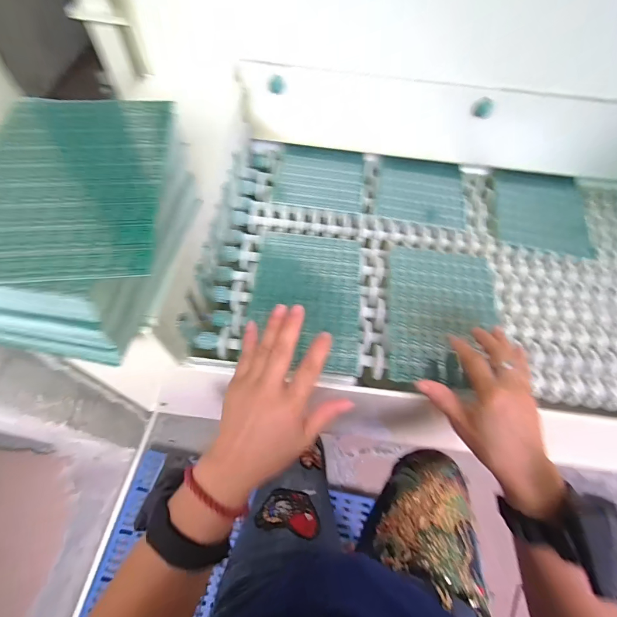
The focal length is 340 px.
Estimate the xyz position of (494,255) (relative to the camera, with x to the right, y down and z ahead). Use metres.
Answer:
(0.279, -0.080, 0.511)

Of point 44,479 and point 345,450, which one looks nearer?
point 345,450

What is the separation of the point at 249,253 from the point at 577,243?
505mm

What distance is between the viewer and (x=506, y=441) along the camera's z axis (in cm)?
30.9

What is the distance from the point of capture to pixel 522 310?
0.465 metres

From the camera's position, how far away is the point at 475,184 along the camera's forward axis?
0.584 m

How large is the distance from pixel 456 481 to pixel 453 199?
0.517 m

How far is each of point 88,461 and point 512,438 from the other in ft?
4.381

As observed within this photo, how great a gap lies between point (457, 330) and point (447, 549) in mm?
344

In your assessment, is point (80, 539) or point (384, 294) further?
point (80, 539)

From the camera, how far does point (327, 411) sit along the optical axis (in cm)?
30.8

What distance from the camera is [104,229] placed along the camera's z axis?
0.248m

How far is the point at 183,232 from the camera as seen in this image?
1.200ft

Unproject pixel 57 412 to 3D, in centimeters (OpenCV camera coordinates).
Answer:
(-55.7, 23.2, 75.7)

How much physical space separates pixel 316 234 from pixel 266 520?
445mm

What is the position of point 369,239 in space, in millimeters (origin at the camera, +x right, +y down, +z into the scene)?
(93, -105, 519)

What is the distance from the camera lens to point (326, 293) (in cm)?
44.8

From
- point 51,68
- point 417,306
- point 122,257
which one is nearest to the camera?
point 122,257

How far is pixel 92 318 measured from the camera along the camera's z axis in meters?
0.239

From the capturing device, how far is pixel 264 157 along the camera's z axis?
1.958 ft

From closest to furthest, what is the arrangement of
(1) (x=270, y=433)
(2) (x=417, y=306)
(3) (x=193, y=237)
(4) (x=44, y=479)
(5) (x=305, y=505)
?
(1) (x=270, y=433) → (3) (x=193, y=237) → (2) (x=417, y=306) → (5) (x=305, y=505) → (4) (x=44, y=479)

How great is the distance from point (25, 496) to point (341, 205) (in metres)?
1.756

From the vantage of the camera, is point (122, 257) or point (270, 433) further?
point (270, 433)
